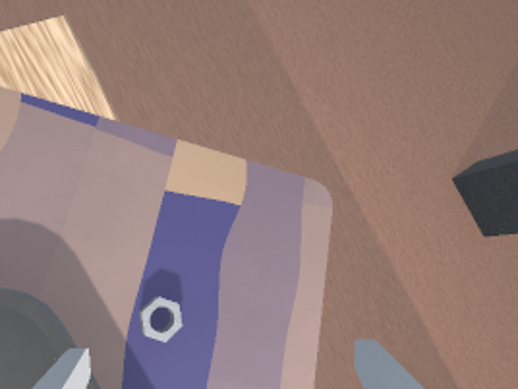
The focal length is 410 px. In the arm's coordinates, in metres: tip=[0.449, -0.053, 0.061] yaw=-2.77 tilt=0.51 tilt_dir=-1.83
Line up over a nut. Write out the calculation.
Nut: at (169, 327)
Where the gripper would land: (154, 319)
Gap right in the image ≈ 0.006 m
Gap up in the image ≈ -0.004 m
Image right, in the arm's axes = (cos(yaw), sin(yaw)) = (cos(-2.77), sin(-2.77)) = (-0.932, -0.363)
Image up, in the arm's axes = (-sin(yaw), cos(yaw)) = (0.363, -0.932)
Move = gap right × image right + gap up × image up = 0.006 × (-0.932, -0.363) + (-0.004) × (0.363, -0.932) = (-0.007, 0.002) m
Target = tip + move = (0.449, -0.053) + (-0.007, 0.002) = (0.442, -0.051) m
Distance to move = √((-0.007)² + 0.002²) = 0.007 m
Already lined up (within 0.02 m)? 0.007 < 0.02, so yes
